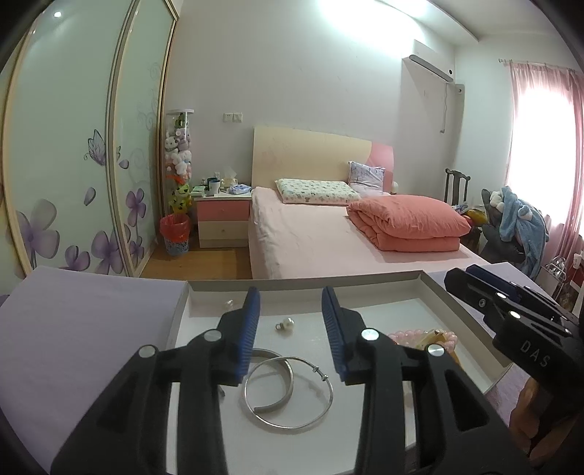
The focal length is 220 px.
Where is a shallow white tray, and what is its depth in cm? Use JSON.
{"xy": [408, 302], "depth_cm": 27.9}
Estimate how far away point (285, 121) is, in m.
1.890
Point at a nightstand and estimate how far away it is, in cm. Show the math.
Pixel: (223, 213)
Edges: (221, 191), (222, 247)
Span in pixels = √((222 - 221)² + (247 - 191)²) = 56 px
True span ≈ 47.4 cm
Distance from the camera = focal length × true span / span in pixels = 220 × 47.4 / 56 = 186.2 cm
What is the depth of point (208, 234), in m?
1.809
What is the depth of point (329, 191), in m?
1.775
